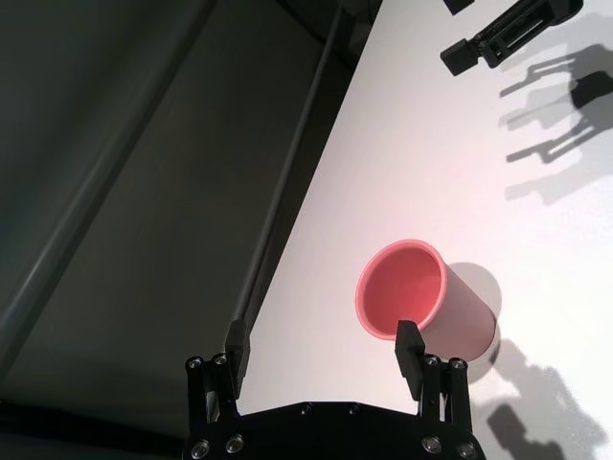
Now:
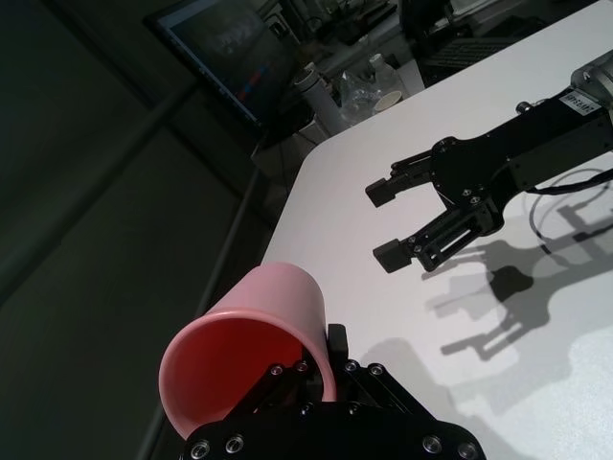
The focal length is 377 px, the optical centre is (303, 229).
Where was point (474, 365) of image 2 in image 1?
[535, 168]
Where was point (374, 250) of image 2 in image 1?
[442, 53]
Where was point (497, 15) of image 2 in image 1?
out of view
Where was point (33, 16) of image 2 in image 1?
out of view
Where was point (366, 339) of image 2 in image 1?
[437, 156]
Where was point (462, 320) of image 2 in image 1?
[533, 130]
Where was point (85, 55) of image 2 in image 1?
out of view
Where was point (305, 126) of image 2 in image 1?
out of view
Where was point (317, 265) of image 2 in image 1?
[397, 96]
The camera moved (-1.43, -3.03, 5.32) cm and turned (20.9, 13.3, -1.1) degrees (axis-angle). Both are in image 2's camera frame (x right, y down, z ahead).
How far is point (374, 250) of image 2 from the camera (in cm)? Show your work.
Match in image 1: (442, 53)
Lens distortion: small
With the camera's turn undone = (442, 53) rotated by (-20.9, -13.3, 1.1) degrees = (342, 209)
Parallax in y = 209 - 250 = -41 px
Pixels from centre = 209 - 229 = -20 px
Depth = (focal length * move down - pixels from centre * move ahead) / parallax = (377 * (-3.03) - (-20) * 5.32) / (-41) = (-1142.31 - (-106.4)) / (-41) = -1035.91 / (-41) = 25.3 cm
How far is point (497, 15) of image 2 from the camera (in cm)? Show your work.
Match in image 1: out of view, so can't triangulate
Depth by eye: about 251.2 cm
